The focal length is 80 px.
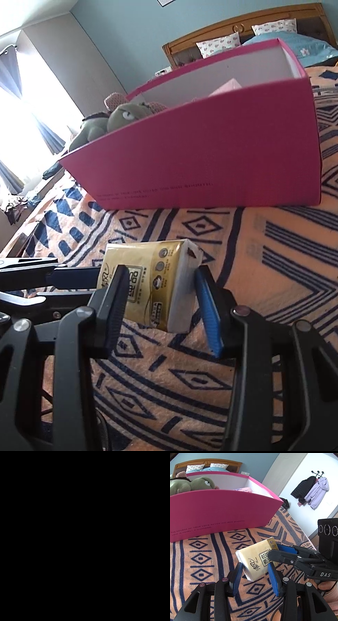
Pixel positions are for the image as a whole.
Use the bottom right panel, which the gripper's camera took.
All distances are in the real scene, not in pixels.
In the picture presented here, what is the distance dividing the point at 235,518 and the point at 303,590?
174 mm

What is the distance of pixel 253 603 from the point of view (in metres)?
0.10

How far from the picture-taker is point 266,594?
125 mm

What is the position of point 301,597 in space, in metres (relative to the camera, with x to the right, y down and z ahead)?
(0.049, 0.061, 0.054)

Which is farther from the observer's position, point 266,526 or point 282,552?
point 266,526

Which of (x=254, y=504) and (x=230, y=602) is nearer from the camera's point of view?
(x=230, y=602)

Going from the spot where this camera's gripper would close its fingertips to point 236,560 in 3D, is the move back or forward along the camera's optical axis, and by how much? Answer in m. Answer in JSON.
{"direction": "forward", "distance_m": 0.029}

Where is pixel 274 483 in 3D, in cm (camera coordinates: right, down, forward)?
(51.4, -141.0, 169.4)

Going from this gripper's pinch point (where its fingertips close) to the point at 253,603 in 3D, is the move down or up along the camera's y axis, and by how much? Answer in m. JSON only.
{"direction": "down", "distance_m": 0.070}

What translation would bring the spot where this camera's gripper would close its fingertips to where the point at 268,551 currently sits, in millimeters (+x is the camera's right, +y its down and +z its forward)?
(21, -23, 1)

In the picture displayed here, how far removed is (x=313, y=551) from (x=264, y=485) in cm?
244.2

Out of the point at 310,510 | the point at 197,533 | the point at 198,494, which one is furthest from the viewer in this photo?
the point at 310,510

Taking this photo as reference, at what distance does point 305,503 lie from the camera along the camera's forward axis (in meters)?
1.18

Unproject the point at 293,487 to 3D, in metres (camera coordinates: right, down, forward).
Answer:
(0.819, -1.082, 1.322)

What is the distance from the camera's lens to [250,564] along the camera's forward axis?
4.37 inches

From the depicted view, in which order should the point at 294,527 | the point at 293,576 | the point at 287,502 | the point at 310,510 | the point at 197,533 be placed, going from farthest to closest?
the point at 287,502 > the point at 310,510 > the point at 294,527 > the point at 293,576 > the point at 197,533

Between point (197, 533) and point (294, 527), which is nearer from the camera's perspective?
point (197, 533)

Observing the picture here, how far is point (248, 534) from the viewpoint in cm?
21.4

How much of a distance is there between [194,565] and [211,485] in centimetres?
16.2

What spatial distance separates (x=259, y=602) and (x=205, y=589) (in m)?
0.10

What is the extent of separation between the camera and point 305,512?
1214mm

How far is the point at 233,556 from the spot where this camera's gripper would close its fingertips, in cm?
5.5

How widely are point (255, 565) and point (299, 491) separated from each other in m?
1.59

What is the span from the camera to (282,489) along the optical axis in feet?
5.08

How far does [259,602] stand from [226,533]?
0.556 ft

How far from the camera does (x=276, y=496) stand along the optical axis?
210mm

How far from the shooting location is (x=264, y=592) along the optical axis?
0.13 metres
